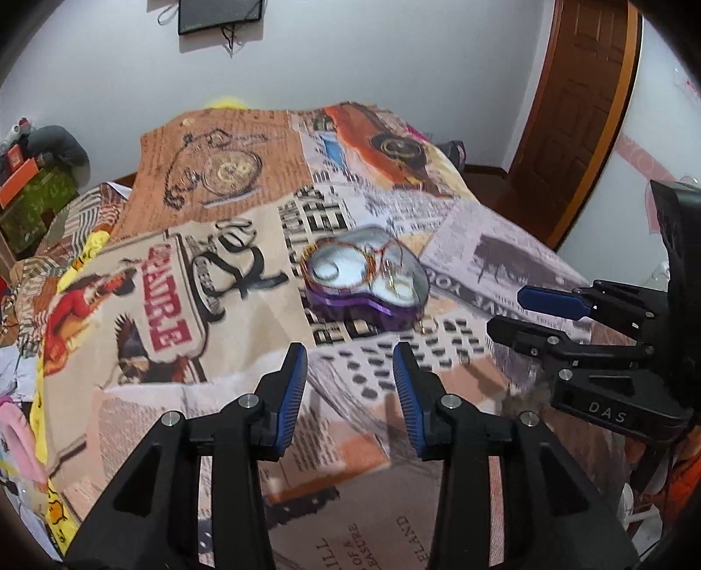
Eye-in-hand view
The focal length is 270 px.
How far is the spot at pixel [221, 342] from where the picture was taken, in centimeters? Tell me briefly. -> Around 19.6 centimetres.
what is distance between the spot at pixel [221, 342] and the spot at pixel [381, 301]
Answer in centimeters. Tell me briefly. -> Just about 13.2 centimetres.
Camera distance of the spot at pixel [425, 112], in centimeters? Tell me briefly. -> 138.9 centimetres from the camera.
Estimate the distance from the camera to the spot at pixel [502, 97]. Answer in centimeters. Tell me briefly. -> 135.1 centimetres, roughly.
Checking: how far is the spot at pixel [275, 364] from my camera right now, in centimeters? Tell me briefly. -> Roughly 17.5 centimetres from the viewpoint.
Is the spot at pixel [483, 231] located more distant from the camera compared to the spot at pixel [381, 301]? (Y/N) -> Y
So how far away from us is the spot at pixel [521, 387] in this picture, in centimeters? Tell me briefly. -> Estimated at 17.2 centimetres.
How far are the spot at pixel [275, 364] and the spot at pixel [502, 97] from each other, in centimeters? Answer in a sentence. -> The distance is about 213.6 centimetres.
